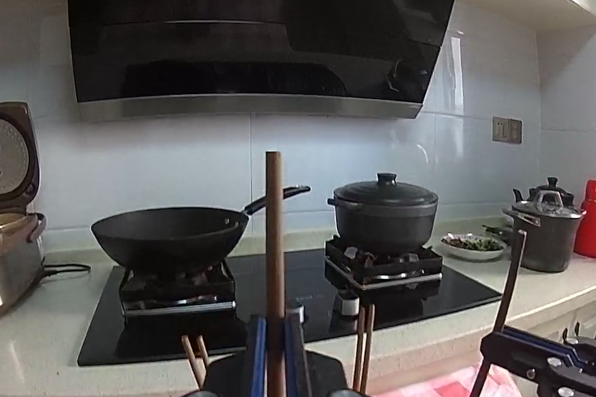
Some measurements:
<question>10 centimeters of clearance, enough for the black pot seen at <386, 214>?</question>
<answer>no</answer>
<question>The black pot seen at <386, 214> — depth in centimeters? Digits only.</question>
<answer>74.3</answer>
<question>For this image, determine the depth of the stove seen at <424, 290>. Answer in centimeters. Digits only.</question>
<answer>76.0</answer>
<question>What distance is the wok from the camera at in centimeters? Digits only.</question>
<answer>62.0</answer>
